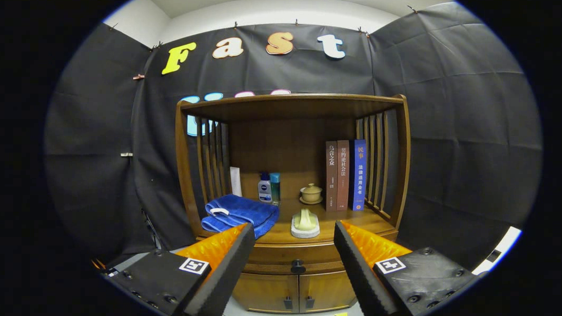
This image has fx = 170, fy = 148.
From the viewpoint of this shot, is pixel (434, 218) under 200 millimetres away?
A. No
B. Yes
A.
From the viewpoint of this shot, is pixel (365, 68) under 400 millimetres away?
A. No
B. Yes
A.
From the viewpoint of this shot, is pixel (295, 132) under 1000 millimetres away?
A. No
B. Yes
B.
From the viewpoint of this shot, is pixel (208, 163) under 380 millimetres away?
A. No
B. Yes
A.
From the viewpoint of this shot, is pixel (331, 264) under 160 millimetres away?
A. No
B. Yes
A.
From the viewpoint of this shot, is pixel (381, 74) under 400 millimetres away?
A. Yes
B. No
B.
